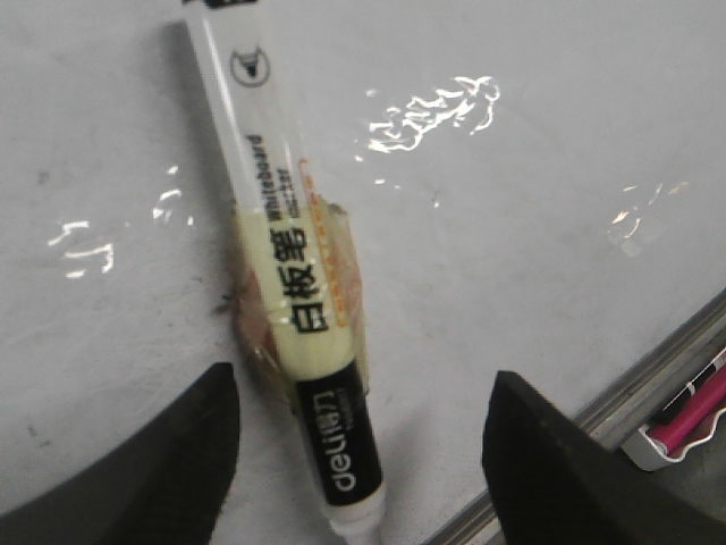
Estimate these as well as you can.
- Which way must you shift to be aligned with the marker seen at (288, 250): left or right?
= left
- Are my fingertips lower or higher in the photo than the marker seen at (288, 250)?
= lower
